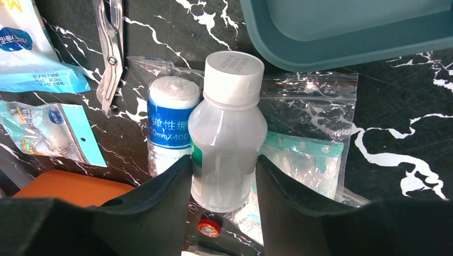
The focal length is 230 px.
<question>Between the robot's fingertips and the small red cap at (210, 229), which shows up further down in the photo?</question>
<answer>The small red cap at (210, 229)</answer>
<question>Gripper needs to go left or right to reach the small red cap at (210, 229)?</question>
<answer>Left</answer>
